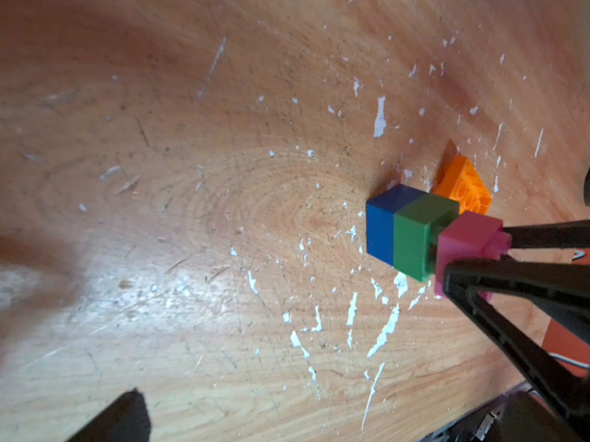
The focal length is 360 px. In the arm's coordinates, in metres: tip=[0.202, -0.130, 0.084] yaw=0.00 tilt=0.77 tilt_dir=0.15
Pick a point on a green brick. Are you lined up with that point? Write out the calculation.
Green brick: pixel (427, 215)
Going straight down, the gripper lands at: (201, 293)
Offset right in the image ≈ 0.104 m
Offset up in the image ≈ 0.012 m
Image right, in the arm's axes = (cos(yaw), sin(yaw)) = (cos(0.00), sin(0.00)) = (1.000, 0.000)
Image up, in the arm's axes = (-sin(yaw), cos(yaw)) = (0.000, 1.000)
Move = offset right × image right + offset up × image up = 0.104 × (1.000, 0.000) + 0.012 × (0.000, 1.000) = (0.104, 0.012) m
New position = tip + move = (0.202, -0.130) + (0.104, 0.012) = (0.306, -0.118) m
Distance to move = √(0.104² + 0.012²) = 0.105 m
Lined up (within 0.02 m)? 0.105 ≥ 0.02, so no
